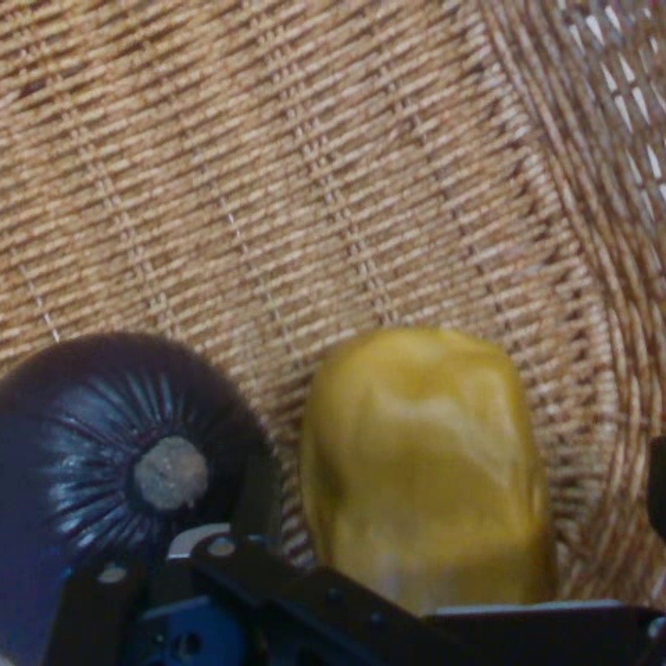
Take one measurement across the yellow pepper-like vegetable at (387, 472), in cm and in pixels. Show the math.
Real size ≈ 6.0 cm
Endpoints: (303, 481), (540, 458)
Size in pixels = √((540 - 303)² + (481 - 458)²) = 238 px
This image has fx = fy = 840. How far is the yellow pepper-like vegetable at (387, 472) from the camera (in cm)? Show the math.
Distance = focal length × real size / size in pixels = 840 × 6.0 / 238 = 21.2 cm
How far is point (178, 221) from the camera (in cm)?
23.4
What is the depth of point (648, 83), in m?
0.193
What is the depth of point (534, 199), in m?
0.218
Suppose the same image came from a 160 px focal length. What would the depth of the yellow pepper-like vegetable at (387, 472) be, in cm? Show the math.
Distance = focal length × real size / size in pixels = 160 × 6.0 / 238 = 4.0 cm
